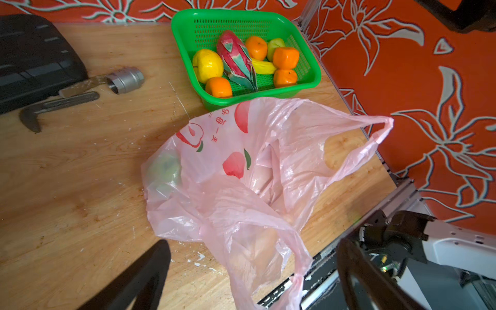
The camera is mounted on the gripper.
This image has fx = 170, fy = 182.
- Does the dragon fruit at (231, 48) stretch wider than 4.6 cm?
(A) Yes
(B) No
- (A)
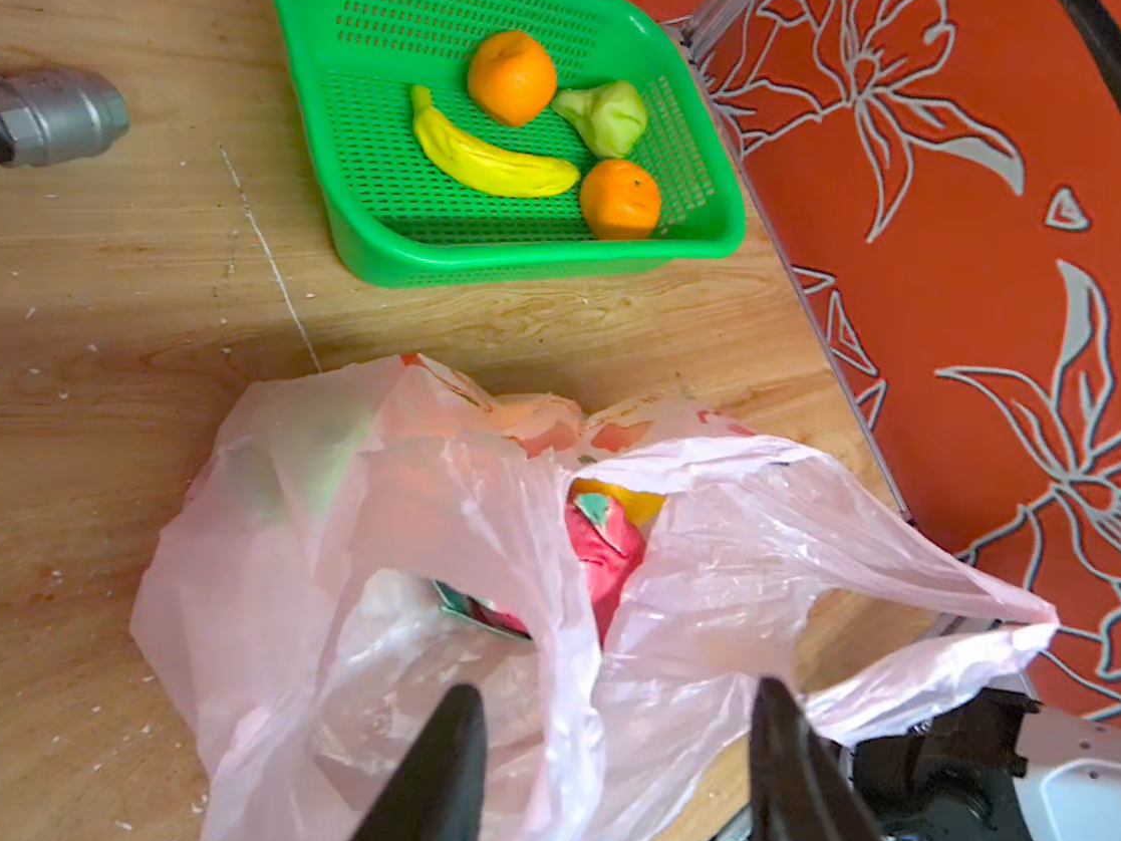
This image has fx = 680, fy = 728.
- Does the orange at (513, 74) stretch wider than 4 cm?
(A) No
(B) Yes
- (B)
